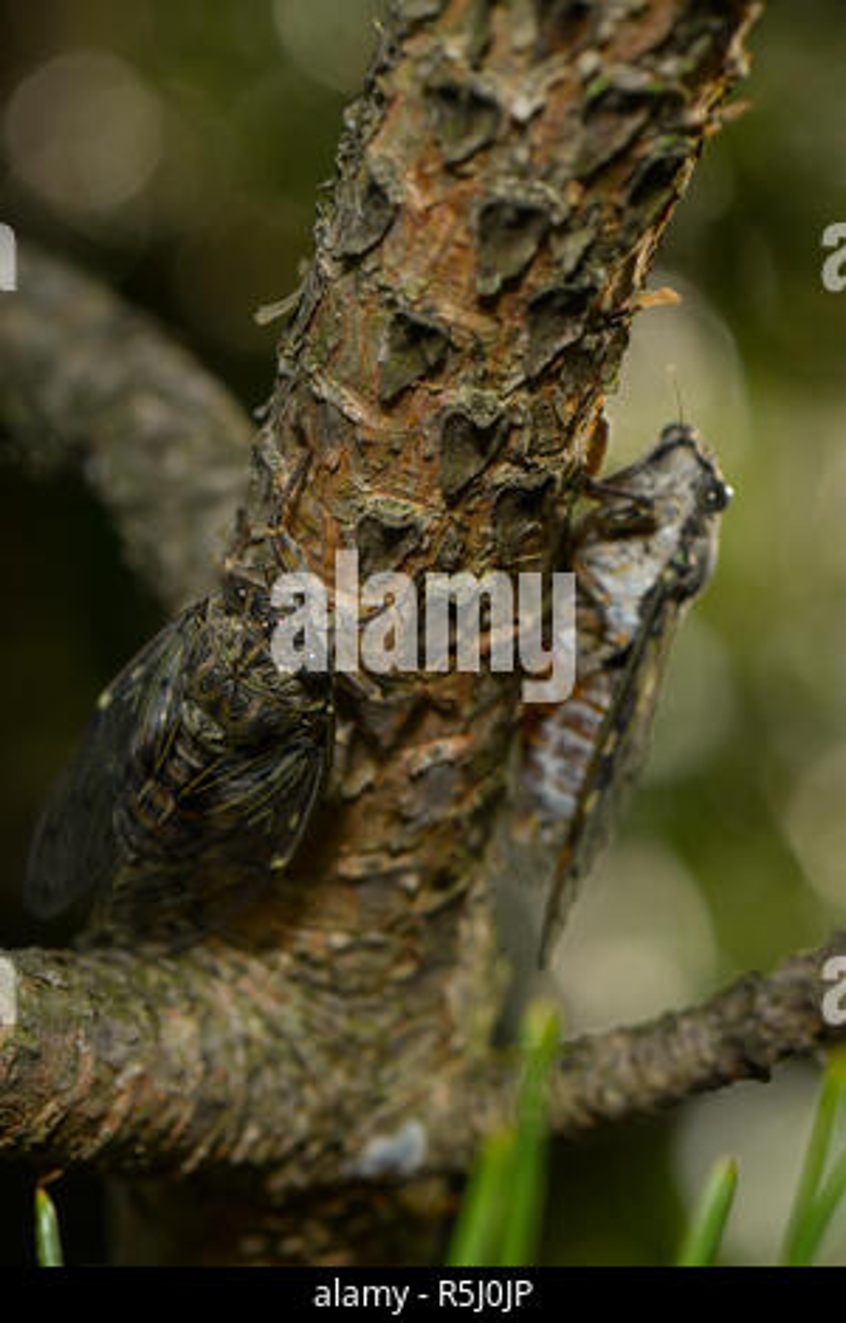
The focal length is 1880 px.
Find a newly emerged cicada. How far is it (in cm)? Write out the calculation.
Position in the image: (610, 672)
Edges: (520, 954), (689, 430)
Apparent span = sqrt((689 - 520)^2 + (954 - 430)^2) = 551 px
True span: about 3.7 cm
Depth = focal length * true span / apparent span = 1880 * 3.7 / 551 = 12.6 cm
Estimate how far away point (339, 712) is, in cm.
10.1
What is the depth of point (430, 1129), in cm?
11.1
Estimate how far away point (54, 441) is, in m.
0.148
